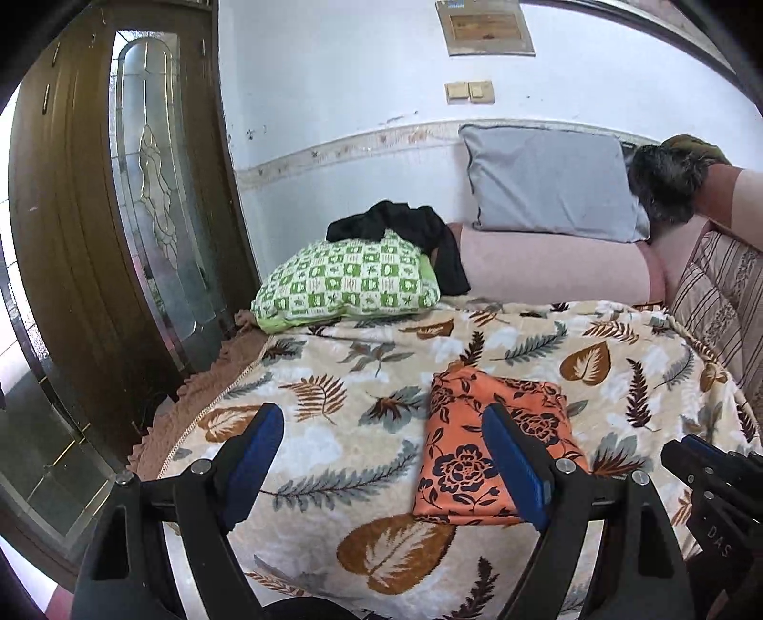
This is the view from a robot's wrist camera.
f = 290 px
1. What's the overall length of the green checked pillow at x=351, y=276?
Approximately 51.3 centimetres.
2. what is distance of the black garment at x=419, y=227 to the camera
Approximately 83.6 centimetres.
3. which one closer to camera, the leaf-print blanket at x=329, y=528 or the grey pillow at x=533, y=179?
The leaf-print blanket.
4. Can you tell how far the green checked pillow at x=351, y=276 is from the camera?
Approximately 74.6 centimetres.
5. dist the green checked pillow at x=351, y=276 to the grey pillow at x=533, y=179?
Approximately 65.5 centimetres.
